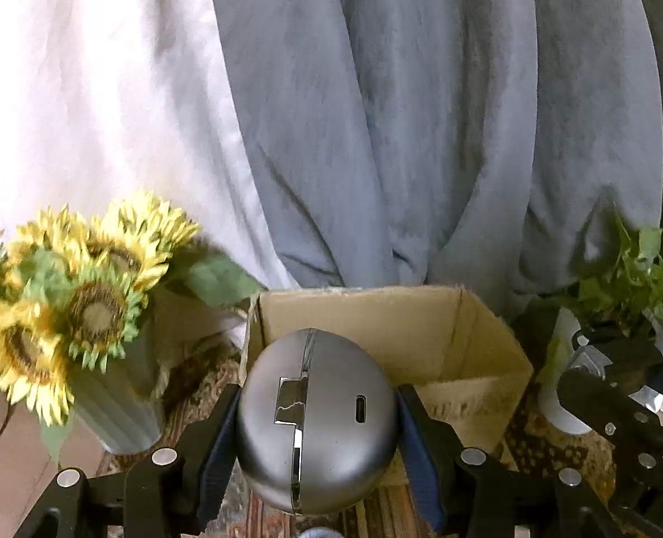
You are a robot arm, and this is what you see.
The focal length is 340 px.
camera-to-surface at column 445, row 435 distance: 8.1 centimetres
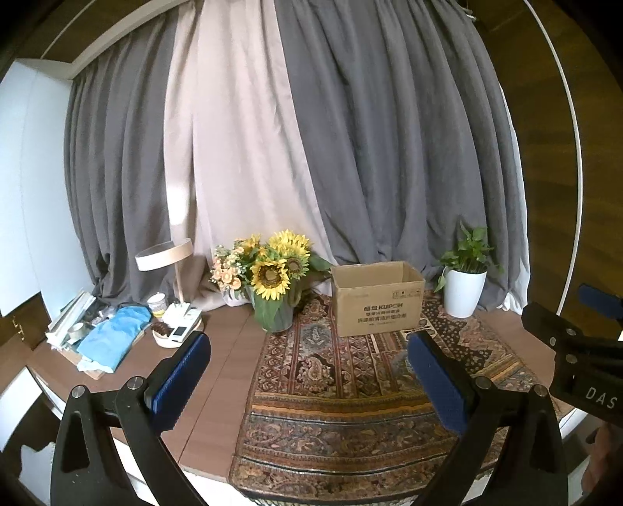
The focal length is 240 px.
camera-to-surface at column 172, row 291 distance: 78.9 centimetres
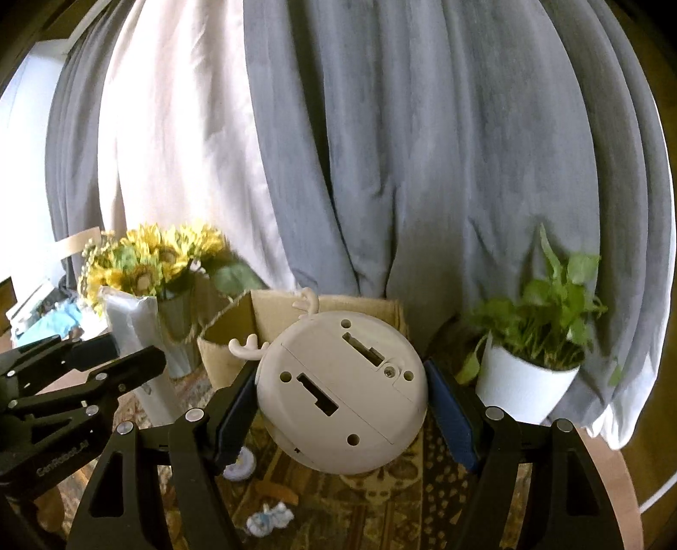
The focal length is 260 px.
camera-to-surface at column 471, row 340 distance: 42.3 centimetres
